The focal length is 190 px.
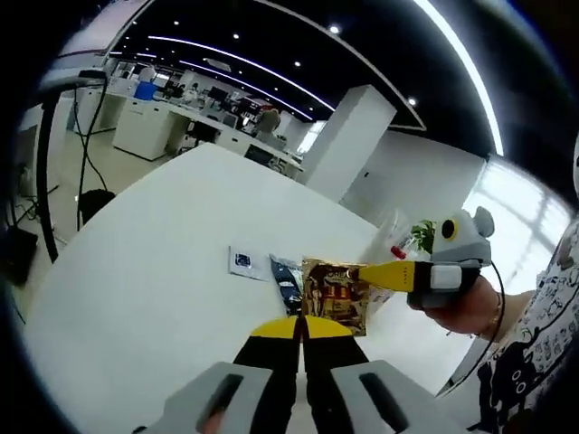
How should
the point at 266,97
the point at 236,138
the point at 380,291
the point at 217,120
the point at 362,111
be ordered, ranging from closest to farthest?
the point at 380,291 → the point at 236,138 → the point at 362,111 → the point at 217,120 → the point at 266,97

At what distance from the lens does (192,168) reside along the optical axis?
0.451 m

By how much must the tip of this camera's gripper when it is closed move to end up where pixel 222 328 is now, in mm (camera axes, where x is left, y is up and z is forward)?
(74, -50, 37)

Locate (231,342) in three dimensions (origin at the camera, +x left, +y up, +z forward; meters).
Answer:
(0.065, -0.111, 0.154)

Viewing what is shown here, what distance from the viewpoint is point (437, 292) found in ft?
0.412

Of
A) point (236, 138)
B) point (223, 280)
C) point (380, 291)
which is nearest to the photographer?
point (223, 280)

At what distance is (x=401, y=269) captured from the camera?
0.134 m

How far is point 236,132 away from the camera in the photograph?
1.993m

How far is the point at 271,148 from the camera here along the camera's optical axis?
2445 millimetres

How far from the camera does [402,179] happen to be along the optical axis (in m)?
2.677

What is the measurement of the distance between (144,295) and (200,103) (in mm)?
5051

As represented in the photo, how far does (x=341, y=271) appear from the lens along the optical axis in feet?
0.477

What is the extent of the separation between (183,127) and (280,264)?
2.923 m

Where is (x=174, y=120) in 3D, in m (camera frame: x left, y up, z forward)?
(1.597, 1.388, 1.784)

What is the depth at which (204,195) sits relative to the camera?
1.215 feet

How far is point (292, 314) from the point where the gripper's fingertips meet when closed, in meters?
0.120

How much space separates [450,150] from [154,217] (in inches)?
128.12

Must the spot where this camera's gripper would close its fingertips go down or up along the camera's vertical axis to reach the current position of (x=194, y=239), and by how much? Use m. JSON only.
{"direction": "up", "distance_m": 0.035}

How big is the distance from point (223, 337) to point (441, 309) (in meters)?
0.223

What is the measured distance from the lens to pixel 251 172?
752 millimetres

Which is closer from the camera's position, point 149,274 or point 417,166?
point 149,274

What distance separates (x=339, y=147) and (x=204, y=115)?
2.294 metres

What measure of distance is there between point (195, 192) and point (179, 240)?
17.5 cm

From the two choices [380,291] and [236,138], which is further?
[236,138]

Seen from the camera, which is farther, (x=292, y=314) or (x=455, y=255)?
(x=292, y=314)

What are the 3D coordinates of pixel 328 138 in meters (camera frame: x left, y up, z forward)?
(-0.452, 1.321, 2.576)

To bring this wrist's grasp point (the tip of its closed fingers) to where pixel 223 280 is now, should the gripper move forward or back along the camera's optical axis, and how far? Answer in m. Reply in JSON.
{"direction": "forward", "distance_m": 0.094}
